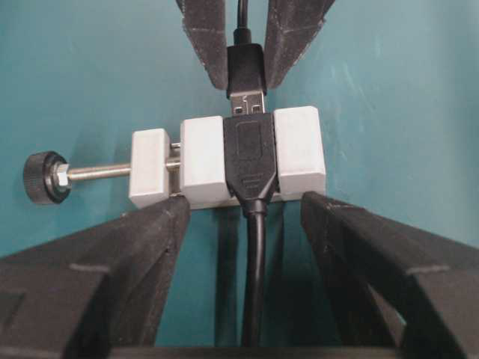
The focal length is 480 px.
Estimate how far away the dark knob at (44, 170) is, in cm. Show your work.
Actual size ≈ 1.8 cm
Edges: (42, 152), (48, 204)
Size in the image = √((48 - 42)² + (204 - 152)²) = 52 px
Distance = focal length · actual size / size in the image = 480 · 1.8 / 52 = 16.6 cm
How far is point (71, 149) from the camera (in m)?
0.191
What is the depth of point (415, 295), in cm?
8.6
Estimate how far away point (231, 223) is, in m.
0.170
